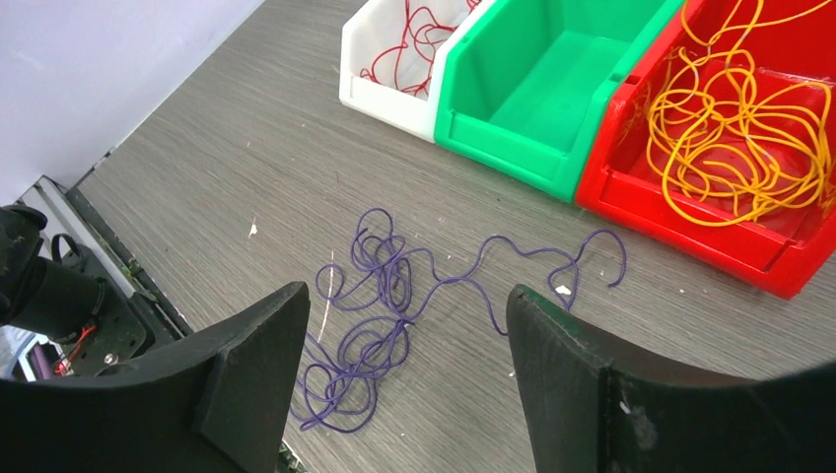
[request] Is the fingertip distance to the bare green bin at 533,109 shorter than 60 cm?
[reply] Yes
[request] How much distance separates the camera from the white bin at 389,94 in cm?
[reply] The camera is 35.9 cm from the white bin at 389,94.
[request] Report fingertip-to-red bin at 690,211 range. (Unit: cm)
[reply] It's 17.2 cm.
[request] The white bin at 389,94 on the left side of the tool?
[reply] Yes
